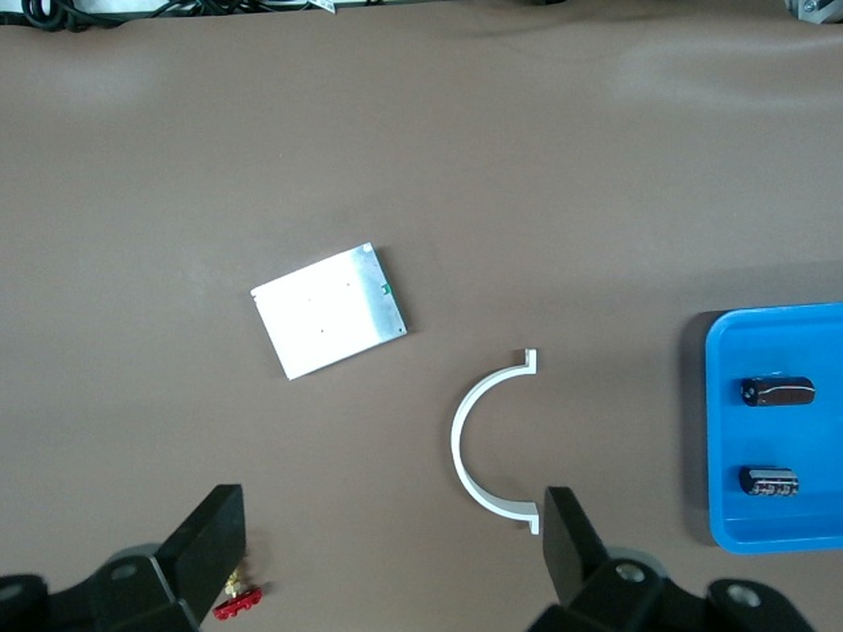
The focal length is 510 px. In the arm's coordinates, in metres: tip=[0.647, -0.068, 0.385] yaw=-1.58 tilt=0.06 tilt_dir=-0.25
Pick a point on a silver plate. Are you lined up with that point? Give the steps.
Silver plate: pixel (332, 310)
Where the gripper would land: (412, 366)
Error right in the image ≈ -0.078 m
Error up in the image ≈ 0.063 m
Image right, in the arm's axes = (cos(yaw), sin(yaw)) = (cos(-1.58), sin(-1.58)) = (-0.009, -1.000)
Image up, in the arm's axes = (-sin(yaw), cos(yaw)) = (1.000, -0.009)
Move = error right × image right + error up × image up = -0.078 × (-0.009, -1.000) + 0.063 × (1.000, -0.009) = (0.064, 0.077) m
Target = tip + move = (0.647, -0.068) + (0.064, 0.077) = (0.711, 0.009) m
Distance to move = √(0.064² + 0.077²) = 0.100 m
Lined up (within 0.02 m)? 0.100 ≥ 0.02, so no
